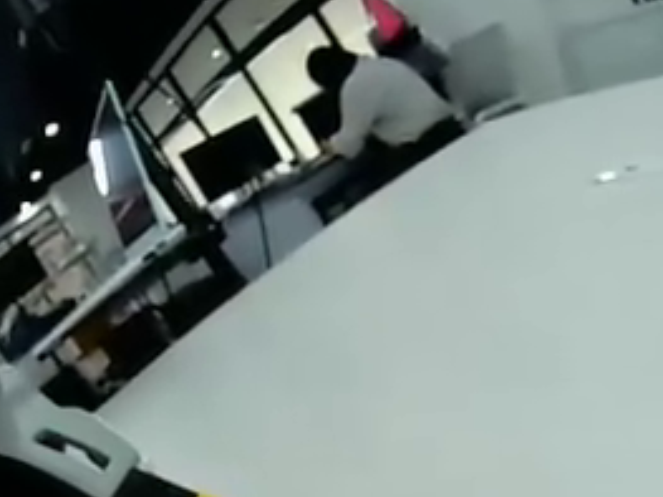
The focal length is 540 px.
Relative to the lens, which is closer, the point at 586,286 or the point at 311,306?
the point at 586,286

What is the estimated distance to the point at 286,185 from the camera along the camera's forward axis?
2.290 meters

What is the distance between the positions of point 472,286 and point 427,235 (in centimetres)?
17.2

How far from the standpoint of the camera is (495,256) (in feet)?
1.245

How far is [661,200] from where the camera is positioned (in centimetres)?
33.2

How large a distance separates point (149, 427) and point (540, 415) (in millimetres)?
329

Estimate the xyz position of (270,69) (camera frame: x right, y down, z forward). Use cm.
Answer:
(-45.0, -143.5, 403.9)

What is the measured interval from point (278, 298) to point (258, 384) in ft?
0.665

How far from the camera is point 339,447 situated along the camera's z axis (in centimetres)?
24.4

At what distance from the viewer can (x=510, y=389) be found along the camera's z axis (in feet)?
0.725

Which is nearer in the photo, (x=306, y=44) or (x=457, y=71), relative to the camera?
(x=457, y=71)

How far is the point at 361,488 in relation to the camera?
0.206 metres

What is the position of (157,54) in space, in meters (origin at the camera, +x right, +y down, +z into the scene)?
(-1.423, -1.743, 4.224)

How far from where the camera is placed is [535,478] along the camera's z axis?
16.3 cm

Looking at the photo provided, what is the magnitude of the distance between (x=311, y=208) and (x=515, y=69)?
1106 millimetres

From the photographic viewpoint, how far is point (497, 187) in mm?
559

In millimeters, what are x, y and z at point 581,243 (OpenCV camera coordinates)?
(163, -11, 327)

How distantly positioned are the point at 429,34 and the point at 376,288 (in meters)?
2.268

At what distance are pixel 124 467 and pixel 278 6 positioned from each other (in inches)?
159.66

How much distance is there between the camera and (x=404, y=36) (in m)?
2.418

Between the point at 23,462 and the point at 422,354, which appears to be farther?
the point at 422,354

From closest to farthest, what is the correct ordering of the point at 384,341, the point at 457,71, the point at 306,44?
the point at 384,341 → the point at 457,71 → the point at 306,44

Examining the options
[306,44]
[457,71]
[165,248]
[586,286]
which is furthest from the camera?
[306,44]
